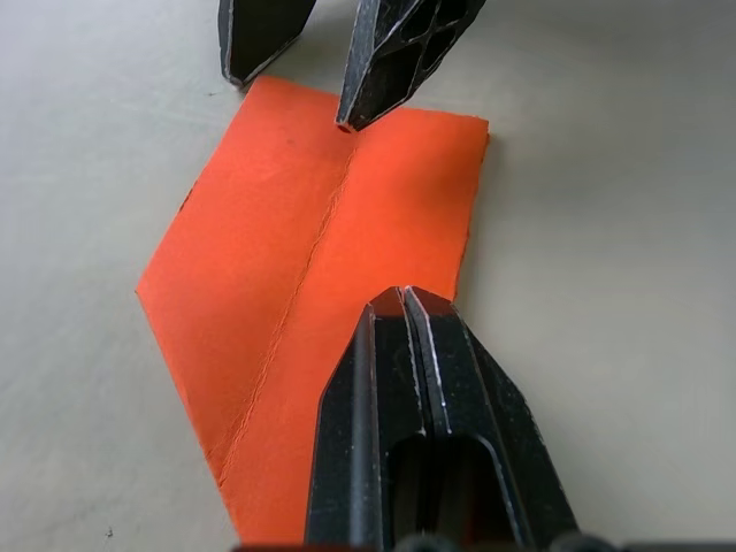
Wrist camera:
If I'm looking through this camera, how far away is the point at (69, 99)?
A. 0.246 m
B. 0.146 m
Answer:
B. 0.146 m
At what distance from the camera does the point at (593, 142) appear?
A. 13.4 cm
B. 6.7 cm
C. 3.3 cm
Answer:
A. 13.4 cm
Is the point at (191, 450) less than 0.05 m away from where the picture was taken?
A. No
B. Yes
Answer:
A. No
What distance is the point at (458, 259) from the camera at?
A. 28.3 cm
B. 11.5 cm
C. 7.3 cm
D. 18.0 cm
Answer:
B. 11.5 cm
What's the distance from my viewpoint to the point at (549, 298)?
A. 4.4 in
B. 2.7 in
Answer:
A. 4.4 in
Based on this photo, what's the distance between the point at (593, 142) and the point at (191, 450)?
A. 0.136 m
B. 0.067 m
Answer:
A. 0.136 m
